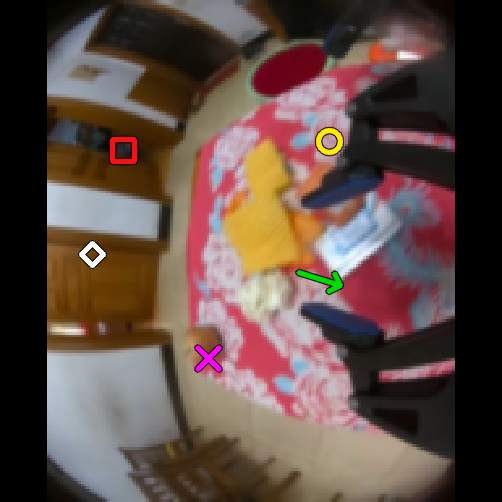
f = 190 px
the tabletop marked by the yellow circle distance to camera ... 21.4 cm
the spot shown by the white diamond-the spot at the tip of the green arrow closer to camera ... the spot at the tip of the green arrow
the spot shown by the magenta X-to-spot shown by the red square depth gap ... 244.8 cm
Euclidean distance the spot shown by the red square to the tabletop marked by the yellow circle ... 410.9 cm
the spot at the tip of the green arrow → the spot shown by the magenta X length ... 24.5 cm
